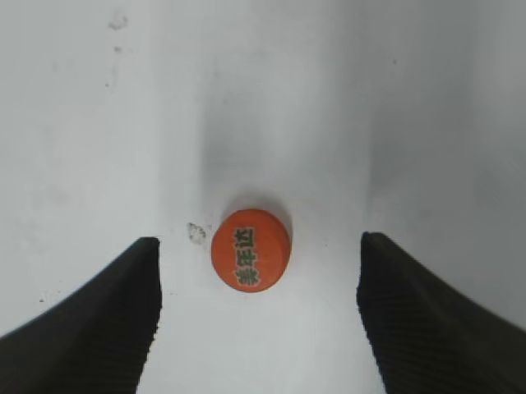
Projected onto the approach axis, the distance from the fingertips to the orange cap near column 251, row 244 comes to 0.8 inches.
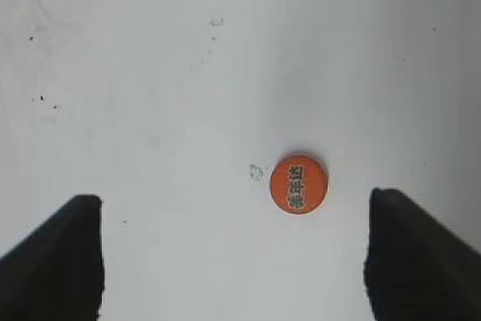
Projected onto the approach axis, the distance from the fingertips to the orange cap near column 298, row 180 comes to 5.2 inches.
